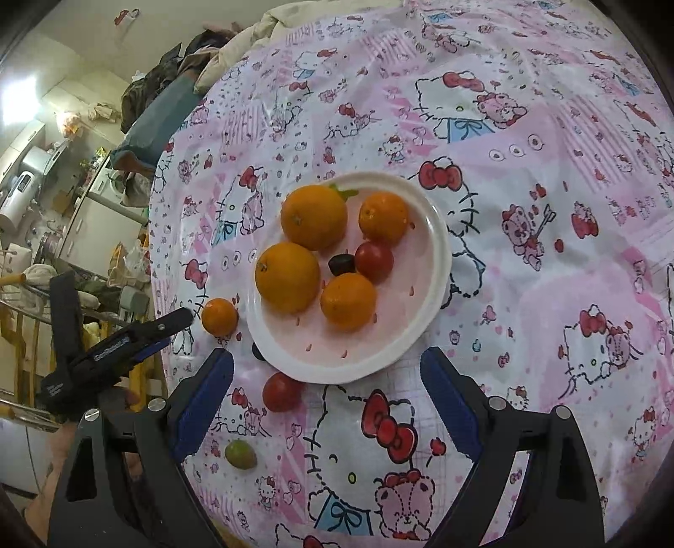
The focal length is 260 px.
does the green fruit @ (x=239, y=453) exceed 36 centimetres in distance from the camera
no
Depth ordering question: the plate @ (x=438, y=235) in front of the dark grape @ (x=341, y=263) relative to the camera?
yes
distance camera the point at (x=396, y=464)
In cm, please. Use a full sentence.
In camera coordinates, the point at (x=396, y=464) has a depth of 14.8 centimetres.
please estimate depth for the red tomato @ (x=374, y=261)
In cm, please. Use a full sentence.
In this image, the depth of the red tomato @ (x=374, y=261) is roughly 20.2 centimetres.
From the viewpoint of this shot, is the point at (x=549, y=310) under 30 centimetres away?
yes
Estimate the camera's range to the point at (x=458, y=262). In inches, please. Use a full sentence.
The point at (x=458, y=262) appears at a camera distance of 6.9 inches.
